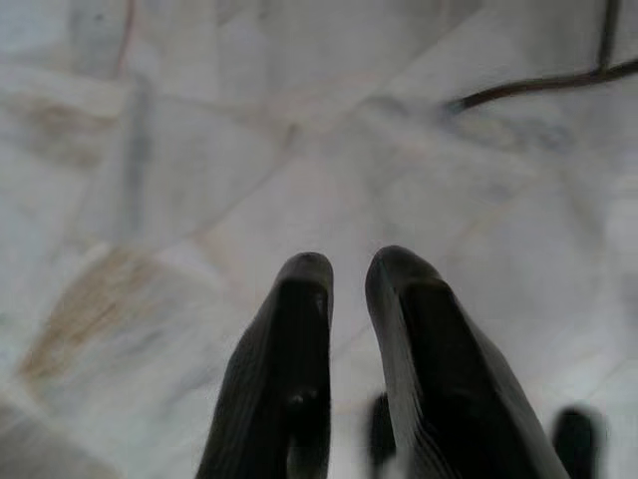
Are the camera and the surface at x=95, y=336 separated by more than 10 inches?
yes
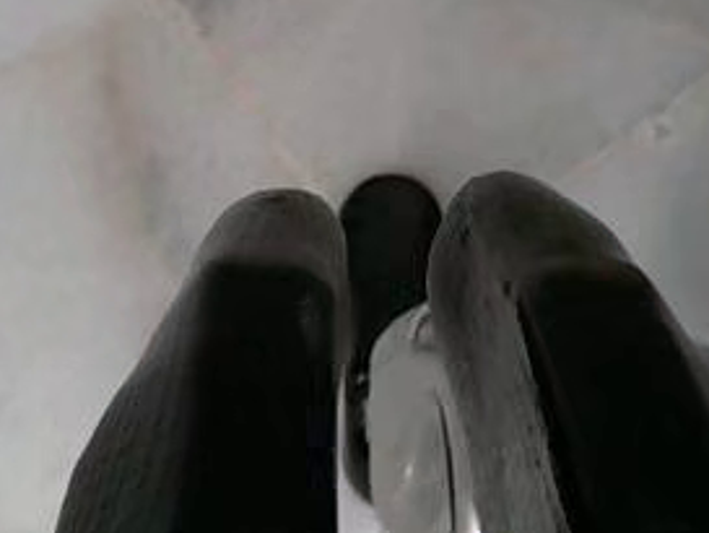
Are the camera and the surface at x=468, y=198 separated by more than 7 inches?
no
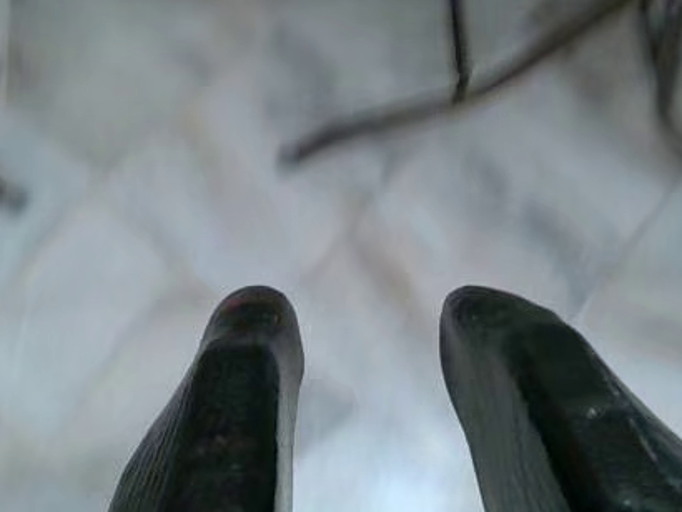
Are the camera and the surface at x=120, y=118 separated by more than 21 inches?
yes
